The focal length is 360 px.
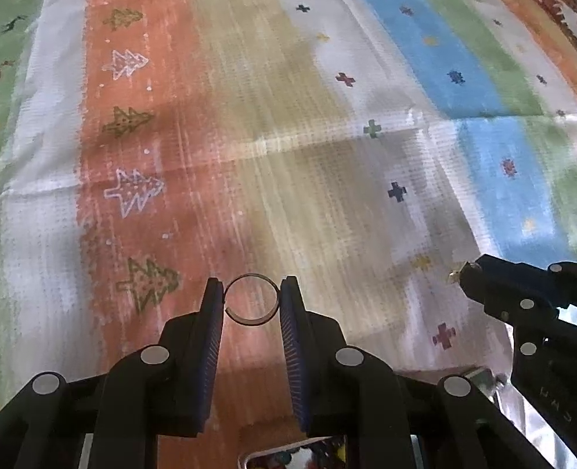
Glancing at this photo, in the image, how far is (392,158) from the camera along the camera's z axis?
0.273 metres

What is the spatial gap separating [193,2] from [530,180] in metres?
0.396

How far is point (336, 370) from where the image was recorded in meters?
0.077

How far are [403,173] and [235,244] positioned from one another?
0.142 metres

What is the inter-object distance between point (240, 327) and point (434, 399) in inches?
6.36

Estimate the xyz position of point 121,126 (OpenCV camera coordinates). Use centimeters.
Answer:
(-13.0, -8.3, 24.7)

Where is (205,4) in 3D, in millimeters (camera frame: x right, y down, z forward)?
(-81, -238, 307)

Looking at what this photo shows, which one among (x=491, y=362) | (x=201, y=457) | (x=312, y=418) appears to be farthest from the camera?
(x=491, y=362)

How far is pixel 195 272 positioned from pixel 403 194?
164mm

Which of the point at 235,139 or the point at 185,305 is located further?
the point at 235,139

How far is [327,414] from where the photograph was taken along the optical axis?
6.8 centimetres

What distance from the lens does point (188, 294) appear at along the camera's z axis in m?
0.217

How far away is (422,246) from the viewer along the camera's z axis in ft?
0.840

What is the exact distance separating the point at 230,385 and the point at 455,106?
315 millimetres

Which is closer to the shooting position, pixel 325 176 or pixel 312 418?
pixel 312 418

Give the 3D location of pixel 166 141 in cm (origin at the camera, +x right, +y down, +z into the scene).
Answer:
(-9.1, -6.9, 24.8)

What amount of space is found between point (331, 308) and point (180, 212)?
120 millimetres

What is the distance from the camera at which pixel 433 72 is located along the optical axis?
324 mm

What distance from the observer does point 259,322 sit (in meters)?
0.221

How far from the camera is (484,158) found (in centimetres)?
29.2

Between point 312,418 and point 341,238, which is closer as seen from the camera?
point 312,418

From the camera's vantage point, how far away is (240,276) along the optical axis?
0.750ft

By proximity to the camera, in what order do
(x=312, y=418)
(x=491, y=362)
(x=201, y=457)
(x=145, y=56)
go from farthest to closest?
1. (x=145, y=56)
2. (x=491, y=362)
3. (x=201, y=457)
4. (x=312, y=418)
